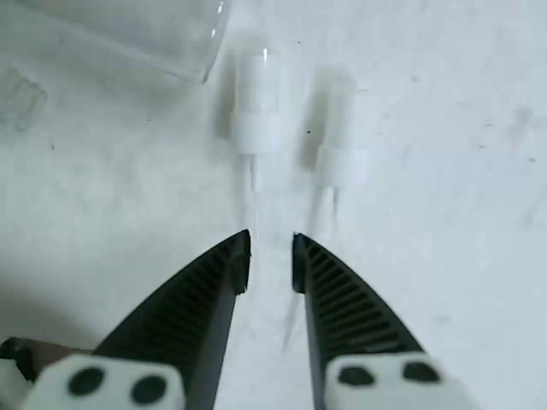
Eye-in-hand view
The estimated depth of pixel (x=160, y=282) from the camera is 7.8 inches.
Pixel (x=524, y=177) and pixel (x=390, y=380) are 6.9 inches apart.
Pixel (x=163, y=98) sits 6.7 inches from the camera.
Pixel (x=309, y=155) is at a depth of 7.3 inches.
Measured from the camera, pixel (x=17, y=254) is 7.2 inches away.
